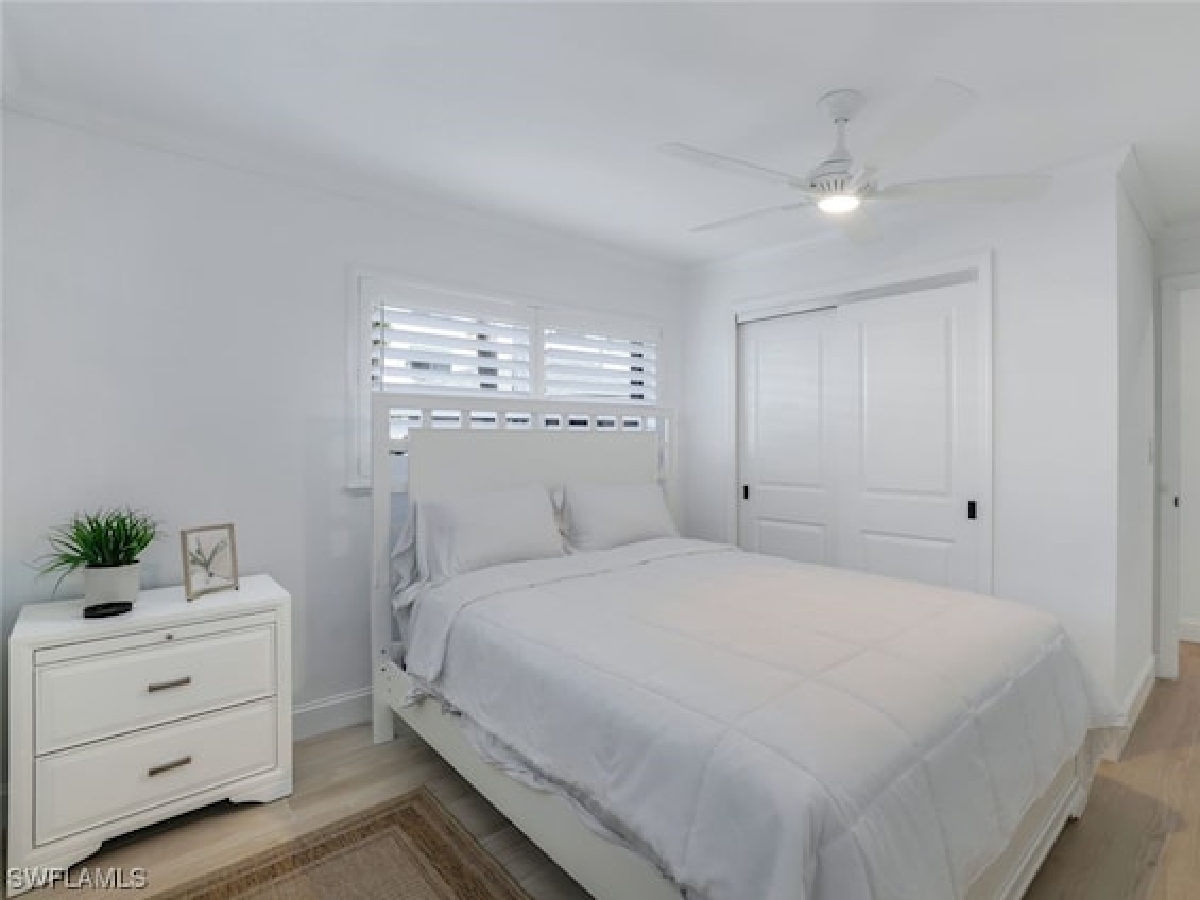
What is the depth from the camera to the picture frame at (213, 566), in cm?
226.4
